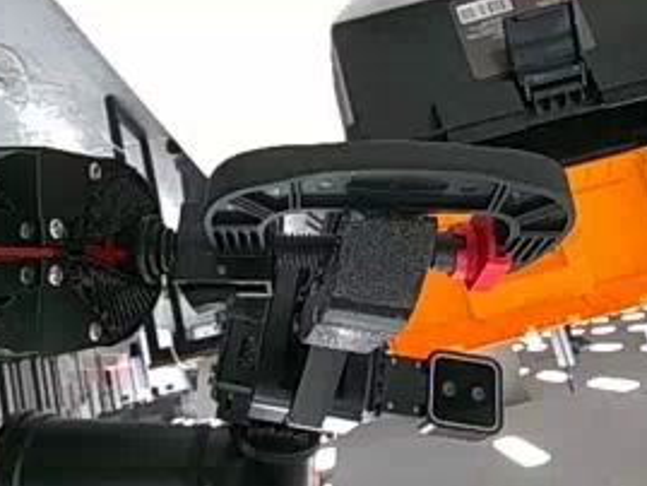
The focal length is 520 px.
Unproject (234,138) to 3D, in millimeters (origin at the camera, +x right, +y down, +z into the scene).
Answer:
(-111, -131, 656)

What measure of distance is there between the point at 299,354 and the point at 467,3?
14.81 inches

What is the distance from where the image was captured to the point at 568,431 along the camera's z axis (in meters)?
5.217

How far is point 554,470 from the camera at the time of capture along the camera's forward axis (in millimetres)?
4671

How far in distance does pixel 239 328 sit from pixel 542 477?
517.7 centimetres

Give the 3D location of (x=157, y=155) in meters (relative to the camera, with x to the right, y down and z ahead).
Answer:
(-0.715, -0.378, 2.253)

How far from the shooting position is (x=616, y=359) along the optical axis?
6.556 metres

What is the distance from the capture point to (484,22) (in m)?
0.465

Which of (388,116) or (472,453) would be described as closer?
(388,116)

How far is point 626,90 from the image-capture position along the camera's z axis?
43.5cm

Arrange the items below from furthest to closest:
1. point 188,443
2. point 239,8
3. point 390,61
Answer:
point 390,61, point 239,8, point 188,443

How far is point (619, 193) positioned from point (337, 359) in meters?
0.549

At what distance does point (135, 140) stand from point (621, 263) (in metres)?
1.857

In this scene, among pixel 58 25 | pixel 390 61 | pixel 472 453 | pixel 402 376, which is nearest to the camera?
pixel 402 376

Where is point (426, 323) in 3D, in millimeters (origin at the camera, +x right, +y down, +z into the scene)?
(124, 97, 625)

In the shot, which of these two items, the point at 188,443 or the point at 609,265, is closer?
the point at 188,443

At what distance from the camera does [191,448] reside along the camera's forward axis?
387mm

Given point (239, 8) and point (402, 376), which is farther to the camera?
point (239, 8)

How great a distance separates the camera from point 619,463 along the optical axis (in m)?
4.489

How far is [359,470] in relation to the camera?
5548 millimetres

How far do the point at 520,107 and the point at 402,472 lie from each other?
550.5 cm

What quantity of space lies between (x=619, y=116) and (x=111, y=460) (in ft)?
2.058

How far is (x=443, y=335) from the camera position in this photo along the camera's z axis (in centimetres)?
62.0
